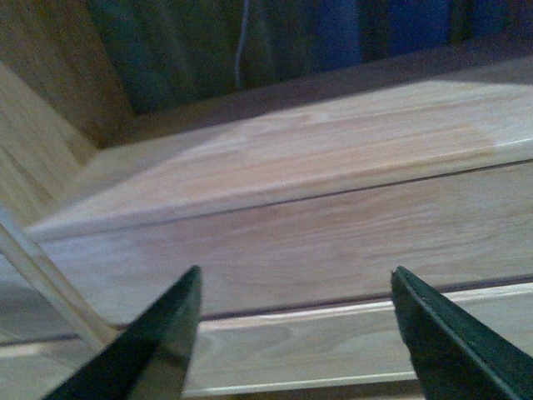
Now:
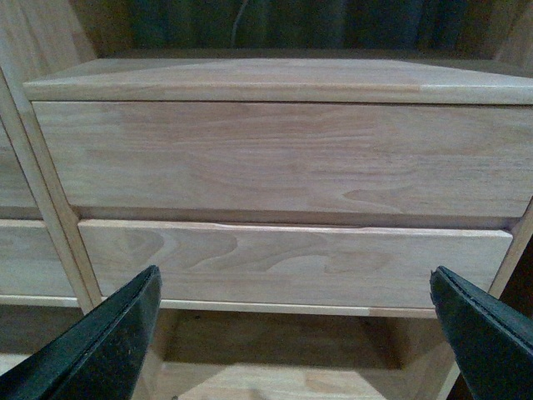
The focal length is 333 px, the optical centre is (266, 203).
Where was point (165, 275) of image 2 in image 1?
[220, 368]
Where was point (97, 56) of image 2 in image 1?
[98, 146]
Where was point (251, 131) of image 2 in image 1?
[284, 232]
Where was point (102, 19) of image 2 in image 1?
[96, 105]
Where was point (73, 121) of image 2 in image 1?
[86, 255]
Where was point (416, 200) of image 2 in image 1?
[501, 263]
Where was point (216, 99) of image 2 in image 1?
[235, 209]
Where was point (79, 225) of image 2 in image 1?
hidden
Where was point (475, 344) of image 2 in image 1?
on the gripper
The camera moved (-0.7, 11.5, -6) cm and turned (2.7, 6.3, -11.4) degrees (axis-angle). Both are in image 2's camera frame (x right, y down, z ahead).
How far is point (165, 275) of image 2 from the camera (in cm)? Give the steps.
Match in image 1: (220, 368)
Lens distortion: small
Without the rotation = (220, 368) rotated by (-2.7, -6.3, 11.4) degrees = (145, 376)
Shift in y = 376 - 275 = 101 px
Pixels from centre = 376 - 203 = 173 px
Depth = (focal length × move down - pixels from centre × move ahead) / shift = (333 × 11.5 - 173 × (-6)) / 101 = (3829.5 - (-1038)) / 101 = 4867.5 / 101 = 48.2 cm
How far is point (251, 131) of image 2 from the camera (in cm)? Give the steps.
Match in image 1: (284, 232)
Lens distortion: small
Without the rotation = (284, 232) rotated by (-2.7, -6.3, 11.4) degrees = (240, 247)
Shift in y = 247 - 131 = 116 px
Pixels from centre = 247 - 203 = 44 px
Depth = (focal length × move down - pixels from centre × move ahead) / shift = (333 × 11.5 - 44 × (-6)) / 116 = (3829.5 - (-264)) / 116 = 4093.5 / 116 = 35.3 cm
